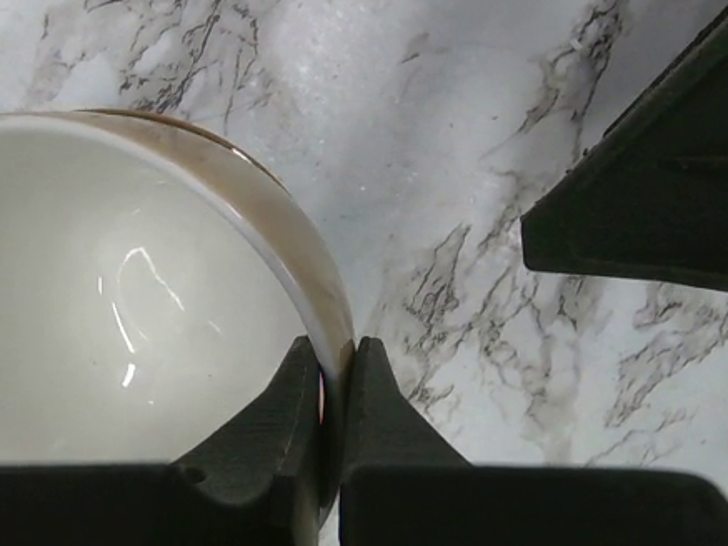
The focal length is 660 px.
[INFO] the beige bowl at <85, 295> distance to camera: 0.166 metres
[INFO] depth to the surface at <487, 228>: 0.246 metres
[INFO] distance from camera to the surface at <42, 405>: 0.164 metres
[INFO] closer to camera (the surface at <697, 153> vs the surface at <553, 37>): The surface at <697, 153>
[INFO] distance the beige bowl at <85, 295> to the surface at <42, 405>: 0.029 metres
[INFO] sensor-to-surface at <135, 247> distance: 0.164 metres
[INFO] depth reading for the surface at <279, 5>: 0.231 metres
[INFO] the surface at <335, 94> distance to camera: 0.236 metres
